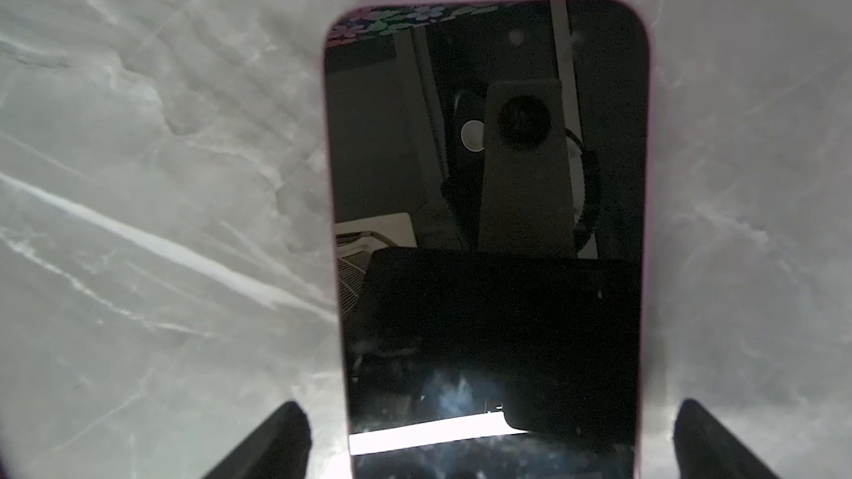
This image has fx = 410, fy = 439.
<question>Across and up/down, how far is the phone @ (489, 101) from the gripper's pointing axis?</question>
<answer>right 0.2 cm and up 6.2 cm</answer>
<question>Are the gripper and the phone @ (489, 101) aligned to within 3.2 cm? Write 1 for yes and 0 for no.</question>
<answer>0</answer>
